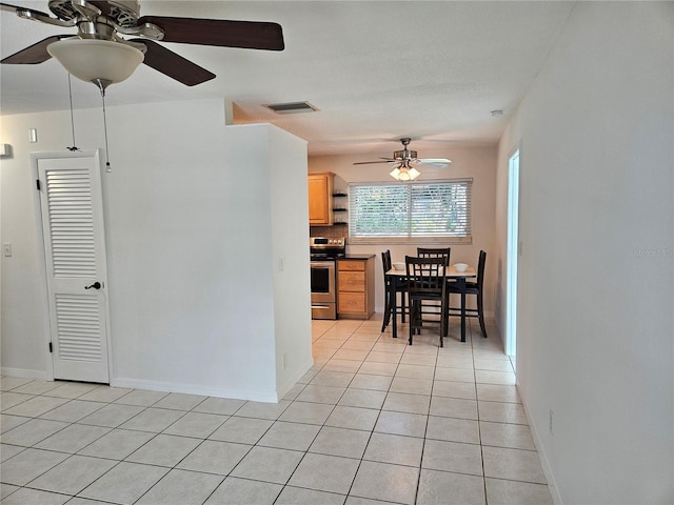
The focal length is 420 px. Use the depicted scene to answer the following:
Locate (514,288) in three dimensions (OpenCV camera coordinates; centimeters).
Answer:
(182, 37, 430)

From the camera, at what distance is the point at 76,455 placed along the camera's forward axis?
8.72 feet

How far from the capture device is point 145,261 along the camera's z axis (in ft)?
11.7

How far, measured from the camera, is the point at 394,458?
2531 mm

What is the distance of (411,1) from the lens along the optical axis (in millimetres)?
1790

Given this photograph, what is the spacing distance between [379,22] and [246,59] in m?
0.86

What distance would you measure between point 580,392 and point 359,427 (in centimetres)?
158

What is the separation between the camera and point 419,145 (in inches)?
226

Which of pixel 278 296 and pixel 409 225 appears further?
pixel 409 225

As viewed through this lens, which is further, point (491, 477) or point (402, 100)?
point (402, 100)

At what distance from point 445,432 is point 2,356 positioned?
4.20 m

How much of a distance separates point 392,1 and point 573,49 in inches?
33.8

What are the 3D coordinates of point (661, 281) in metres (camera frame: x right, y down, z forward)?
(0.82, 0.07, 1.06)

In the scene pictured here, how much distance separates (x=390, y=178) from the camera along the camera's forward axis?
245 inches

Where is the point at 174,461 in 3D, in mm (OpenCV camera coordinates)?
(-989, 1270, 2551)

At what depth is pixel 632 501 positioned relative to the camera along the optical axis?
1226 millimetres

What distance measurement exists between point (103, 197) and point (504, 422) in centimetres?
365

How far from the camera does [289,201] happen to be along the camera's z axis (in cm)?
362

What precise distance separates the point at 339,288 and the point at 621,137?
4.83 m

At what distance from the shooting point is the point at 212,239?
3.40m

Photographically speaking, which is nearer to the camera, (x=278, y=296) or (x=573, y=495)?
(x=573, y=495)

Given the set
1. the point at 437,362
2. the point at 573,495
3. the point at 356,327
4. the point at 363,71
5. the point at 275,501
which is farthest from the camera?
the point at 356,327

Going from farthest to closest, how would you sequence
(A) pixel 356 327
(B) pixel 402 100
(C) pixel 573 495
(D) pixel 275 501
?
(A) pixel 356 327
(B) pixel 402 100
(D) pixel 275 501
(C) pixel 573 495
